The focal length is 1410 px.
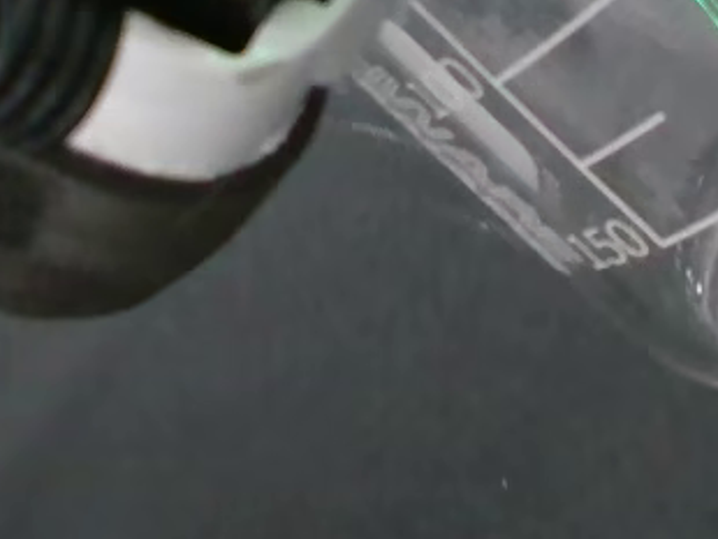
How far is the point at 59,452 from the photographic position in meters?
0.303

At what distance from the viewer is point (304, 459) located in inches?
10.31

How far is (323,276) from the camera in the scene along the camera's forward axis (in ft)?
0.979

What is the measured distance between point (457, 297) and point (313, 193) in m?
0.063

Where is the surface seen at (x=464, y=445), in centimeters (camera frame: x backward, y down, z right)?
(-24.3, 3.1, 1.8)

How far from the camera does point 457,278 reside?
27.5 cm

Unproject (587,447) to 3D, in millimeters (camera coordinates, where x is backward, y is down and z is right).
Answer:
(-229, 29, 37)

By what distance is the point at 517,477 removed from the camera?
0.232 m

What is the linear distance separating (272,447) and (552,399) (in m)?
0.058

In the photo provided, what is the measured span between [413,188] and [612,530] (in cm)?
10.9

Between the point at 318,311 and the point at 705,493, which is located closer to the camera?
the point at 705,493

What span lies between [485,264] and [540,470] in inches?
2.18

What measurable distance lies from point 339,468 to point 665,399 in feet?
0.202

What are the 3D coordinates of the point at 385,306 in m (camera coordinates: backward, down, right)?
(-0.281, 0.007, 0.005)

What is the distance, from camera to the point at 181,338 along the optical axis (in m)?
0.309

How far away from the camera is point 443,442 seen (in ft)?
0.808

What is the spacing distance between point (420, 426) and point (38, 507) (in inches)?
3.55

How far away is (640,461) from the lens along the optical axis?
222 millimetres

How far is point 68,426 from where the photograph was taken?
30.7cm
